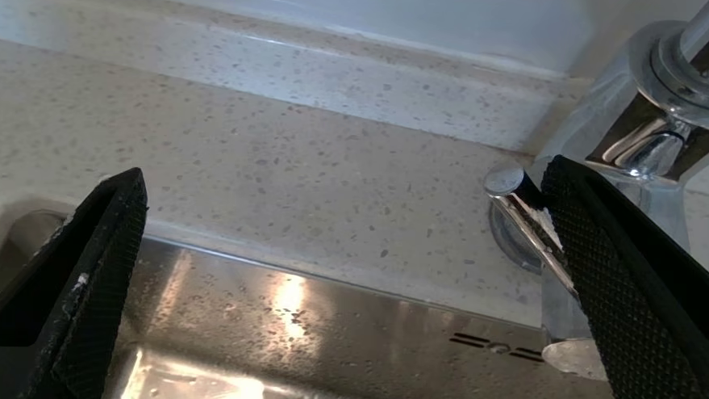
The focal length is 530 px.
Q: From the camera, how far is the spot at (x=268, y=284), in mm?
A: Roughly 269mm from the viewpoint.
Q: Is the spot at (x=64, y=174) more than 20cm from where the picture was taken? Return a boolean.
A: true
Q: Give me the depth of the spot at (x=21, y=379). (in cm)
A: About 6.6cm.
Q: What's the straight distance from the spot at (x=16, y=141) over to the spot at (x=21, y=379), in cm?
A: About 23.6cm.
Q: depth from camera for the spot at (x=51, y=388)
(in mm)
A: Looks like 70mm.
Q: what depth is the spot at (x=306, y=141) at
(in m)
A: Estimated at 0.281m.
